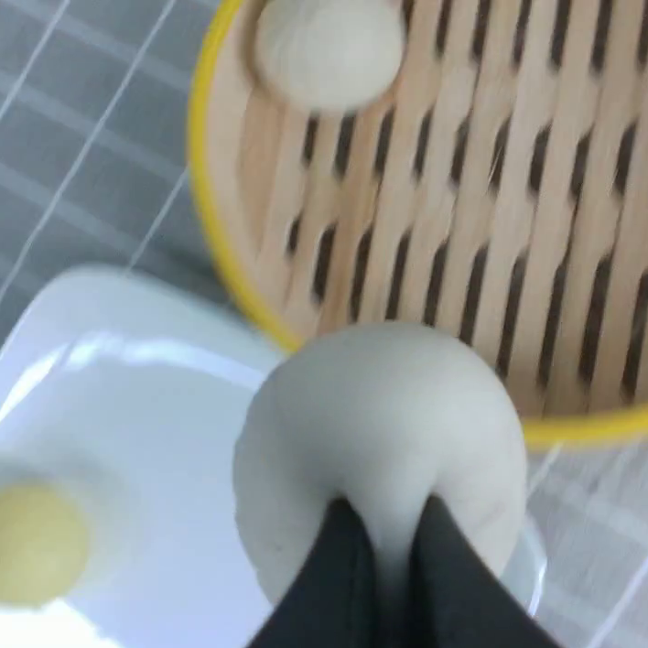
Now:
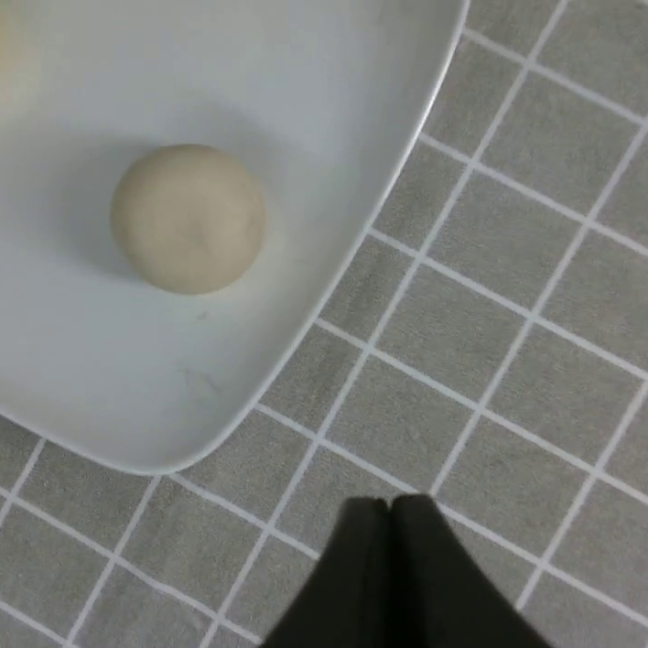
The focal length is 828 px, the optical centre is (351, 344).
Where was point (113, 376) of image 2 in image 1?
out of view
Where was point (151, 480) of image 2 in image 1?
out of view
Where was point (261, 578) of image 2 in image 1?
out of view
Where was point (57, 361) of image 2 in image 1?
out of view
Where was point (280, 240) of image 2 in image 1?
out of view
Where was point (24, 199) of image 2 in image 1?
out of view
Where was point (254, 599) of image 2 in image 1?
out of view
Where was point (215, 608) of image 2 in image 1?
out of view
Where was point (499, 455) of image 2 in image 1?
out of view
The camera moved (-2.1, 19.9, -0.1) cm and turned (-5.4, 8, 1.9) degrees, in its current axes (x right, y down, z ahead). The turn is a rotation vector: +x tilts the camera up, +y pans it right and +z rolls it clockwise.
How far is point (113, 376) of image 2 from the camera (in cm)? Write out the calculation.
In image 1: out of view, so can't triangulate
Depth by eye ≈ 32.0 cm
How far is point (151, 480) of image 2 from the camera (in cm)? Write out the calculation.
In image 1: out of view, so can't triangulate
Depth by eye ≈ 32.3 cm
